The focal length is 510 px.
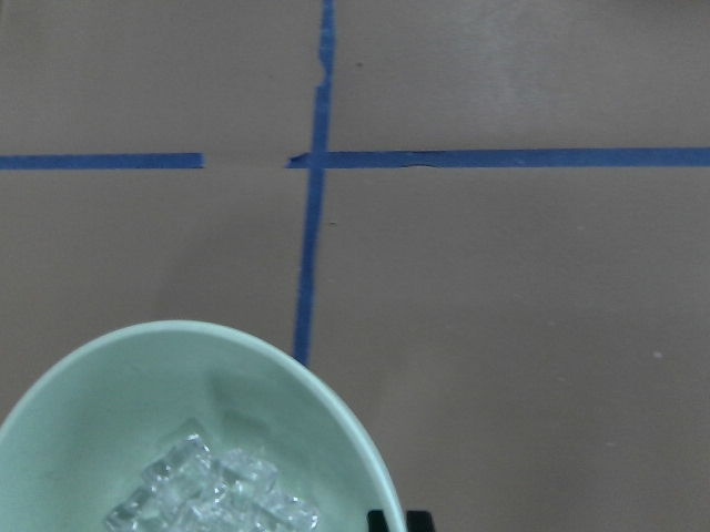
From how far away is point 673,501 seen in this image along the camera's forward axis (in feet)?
0.809

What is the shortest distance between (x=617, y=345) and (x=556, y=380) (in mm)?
35

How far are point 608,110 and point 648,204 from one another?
0.054 m

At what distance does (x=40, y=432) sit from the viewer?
0.190 meters

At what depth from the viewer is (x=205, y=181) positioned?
0.311 metres

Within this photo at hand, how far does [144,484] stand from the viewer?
0.655 ft

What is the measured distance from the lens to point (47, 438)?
0.626ft

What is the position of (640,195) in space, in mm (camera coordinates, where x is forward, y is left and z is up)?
(265, -147, 36)

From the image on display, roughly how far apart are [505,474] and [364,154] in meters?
0.188

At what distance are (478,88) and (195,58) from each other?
175mm

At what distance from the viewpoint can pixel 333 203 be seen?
29.5 cm

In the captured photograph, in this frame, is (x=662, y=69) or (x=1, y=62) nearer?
(x=662, y=69)

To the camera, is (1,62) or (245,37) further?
(1,62)

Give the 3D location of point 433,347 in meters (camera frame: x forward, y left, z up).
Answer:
(0.275, -0.041, -0.045)

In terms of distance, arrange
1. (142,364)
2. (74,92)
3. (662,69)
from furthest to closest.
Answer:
(74,92) → (662,69) → (142,364)

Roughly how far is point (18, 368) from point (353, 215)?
0.231 m

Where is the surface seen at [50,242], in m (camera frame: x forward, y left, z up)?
(0.326, 0.195, 0.014)

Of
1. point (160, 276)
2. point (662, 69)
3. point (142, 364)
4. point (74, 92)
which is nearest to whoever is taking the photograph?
point (142, 364)

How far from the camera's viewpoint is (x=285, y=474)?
20.6 centimetres

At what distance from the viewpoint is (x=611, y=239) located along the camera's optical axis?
26.5 centimetres

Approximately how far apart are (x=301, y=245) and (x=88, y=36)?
0.207 m

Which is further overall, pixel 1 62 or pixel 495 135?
pixel 1 62

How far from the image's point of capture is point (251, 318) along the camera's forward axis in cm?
29.6
